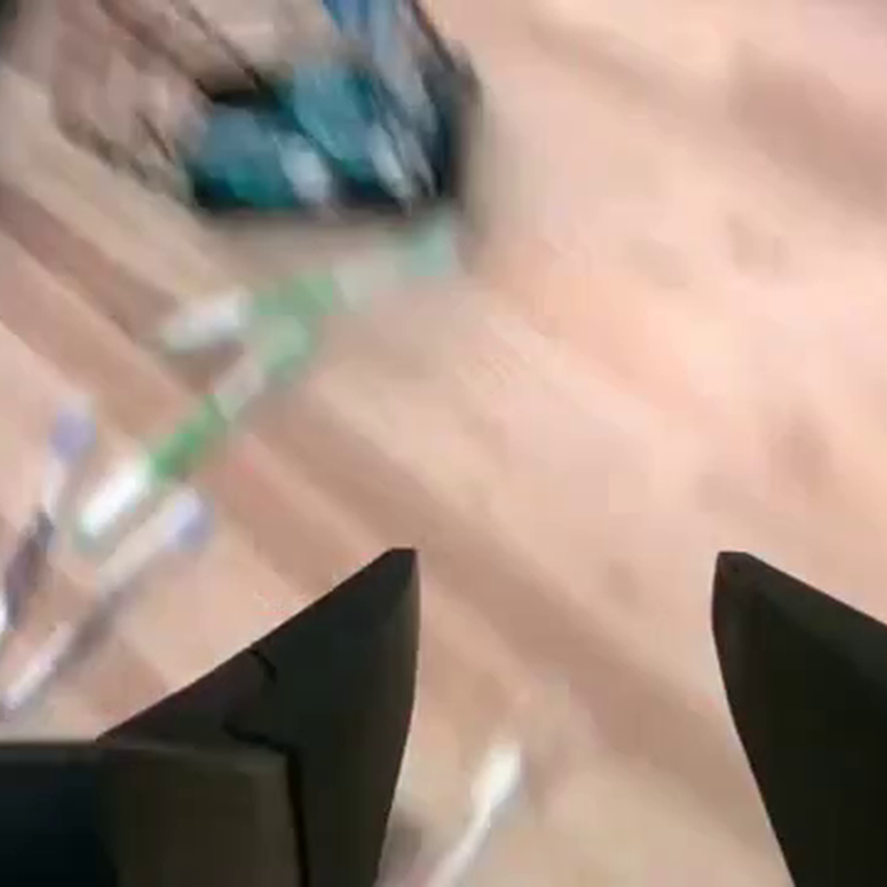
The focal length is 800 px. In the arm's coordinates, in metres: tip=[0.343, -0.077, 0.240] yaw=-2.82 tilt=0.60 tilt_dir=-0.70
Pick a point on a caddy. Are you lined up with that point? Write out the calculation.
Caddy: pixel (319, 112)
Where the gripper would land if it went straight down: (710, 568)
Error right in the image ≈ -0.179 m
Error up in the image ≈ 0.224 m
Image right, in the arm's axes = (cos(yaw), sin(yaw)) = (cos(-2.82), sin(-2.82)) = (-0.949, -0.316)
Image up, in the arm's axes = (-sin(yaw), cos(yaw)) = (0.316, -0.949)
Move = error right × image right + error up × image up = -0.179 × (-0.949, -0.316) + 0.224 × (0.316, -0.949) = (0.241, -0.156) m
Goal = tip + move = (0.343, -0.077) + (0.241, -0.156) = (0.584, -0.233) m
Length of the move = √(0.241² + (-0.156)²) = 0.287 m
Lined up (within 0.02 m)? 0.287 ≥ 0.02, so no
